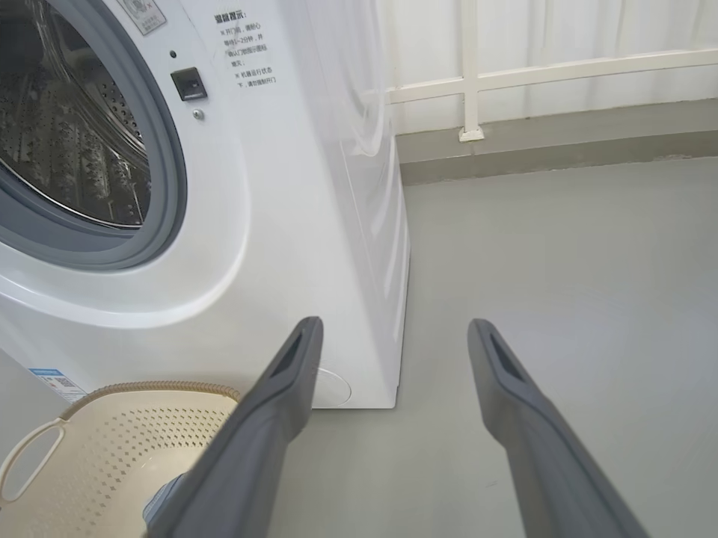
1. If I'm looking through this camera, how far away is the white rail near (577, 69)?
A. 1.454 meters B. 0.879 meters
B
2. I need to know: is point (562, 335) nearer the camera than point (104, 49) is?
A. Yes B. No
B
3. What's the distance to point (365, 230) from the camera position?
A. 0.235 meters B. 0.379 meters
B
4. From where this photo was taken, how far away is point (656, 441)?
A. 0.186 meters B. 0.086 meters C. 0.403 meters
C
